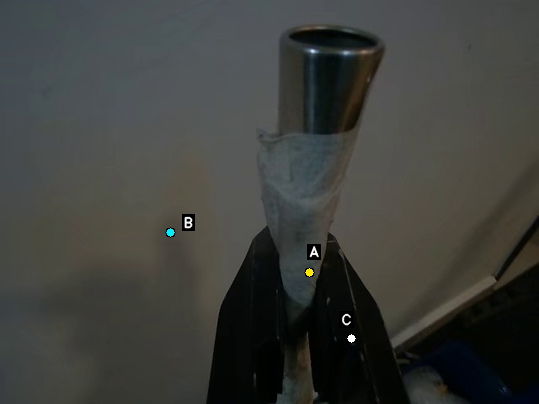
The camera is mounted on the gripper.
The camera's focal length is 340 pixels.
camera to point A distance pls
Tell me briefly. Measured from the camera, point A is 2.8 in away.
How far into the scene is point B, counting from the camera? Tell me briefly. The depth of point B is 10.7 in.
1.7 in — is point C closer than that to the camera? No.
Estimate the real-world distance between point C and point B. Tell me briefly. The straight-line distance between point C and point B is 9.0 in.
